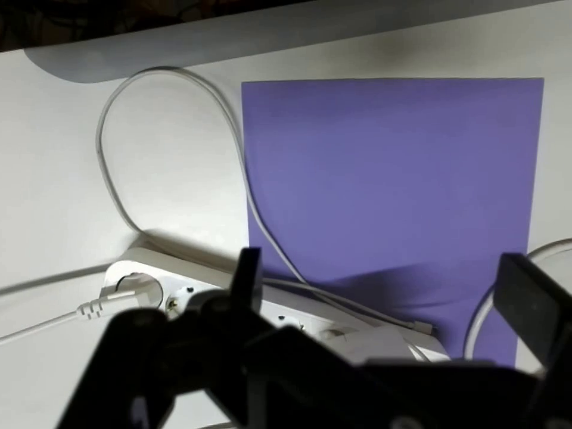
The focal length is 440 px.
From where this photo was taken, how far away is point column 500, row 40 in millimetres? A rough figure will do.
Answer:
The camera sees point column 500, row 40 at a depth of 361 millimeters.
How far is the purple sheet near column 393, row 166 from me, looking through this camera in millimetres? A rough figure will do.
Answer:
Seen from the camera, the purple sheet near column 393, row 166 lies at a depth of 383 millimeters.
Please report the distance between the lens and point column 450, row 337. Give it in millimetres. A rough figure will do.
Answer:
Measured from the camera, point column 450, row 337 is 423 millimeters away.
